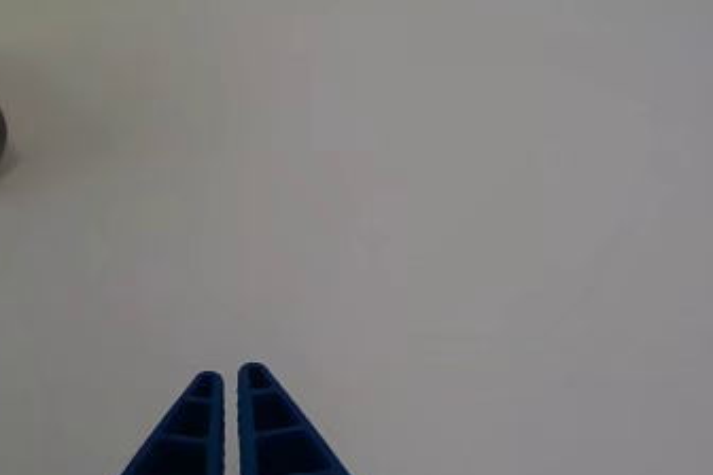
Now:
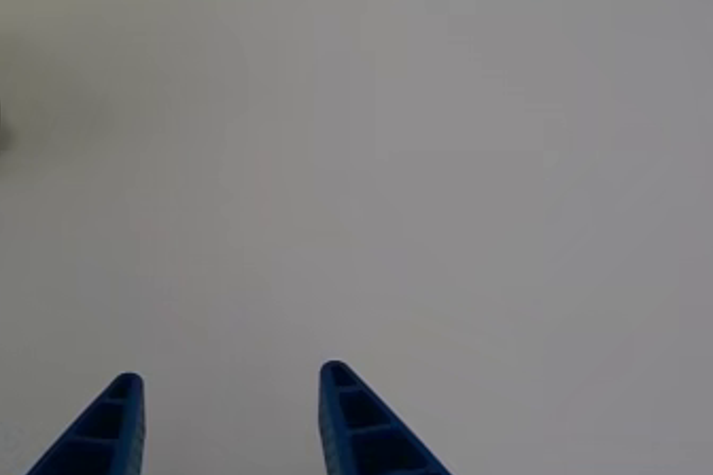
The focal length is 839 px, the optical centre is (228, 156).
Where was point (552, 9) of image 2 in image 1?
[539, 44]
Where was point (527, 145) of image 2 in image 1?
[512, 177]
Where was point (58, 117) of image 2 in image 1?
[61, 138]
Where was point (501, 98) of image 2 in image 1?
[489, 131]
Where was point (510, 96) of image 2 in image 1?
[497, 129]
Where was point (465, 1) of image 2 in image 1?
[456, 33]
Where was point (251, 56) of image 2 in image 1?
[249, 82]
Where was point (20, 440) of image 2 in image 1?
[25, 454]
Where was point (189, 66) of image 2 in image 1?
[189, 91]
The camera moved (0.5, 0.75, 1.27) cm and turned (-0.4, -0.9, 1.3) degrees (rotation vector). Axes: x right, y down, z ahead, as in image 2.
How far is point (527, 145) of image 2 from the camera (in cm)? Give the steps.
In image 1: (512, 177)
Lens distortion: small
Without the rotation = (512, 177) rotated by (0.4, 0.9, -1.3) degrees = (527, 165)
Shift in y = 165 - 145 = 20 px
Pixels from centre = 165 - 156 = 9 px
Depth = (focal length * move down - pixels from centre * move ahead) / shift = (839 * 0.75 - 9 * 1.27) / 20 = (629.25 - 11.43) / 20 = 617.82 / 20 = 30.9 cm
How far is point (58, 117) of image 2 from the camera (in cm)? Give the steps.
In image 1: (61, 138)
Lens distortion: small
Without the rotation = (61, 138) rotated by (0.4, 0.9, -1.3) degrees = (74, 136)
Shift in y = 136 - 117 = 19 px
Pixels from centre = 136 - 156 = -20 px
Depth = (focal length * move down - pixels from centre * move ahead) / shift = (839 * 0.75 - (-20) * 1.27) / 19 = (629.25 - (-25.4)) / 19 = 654.65 / 19 = 34.5 cm
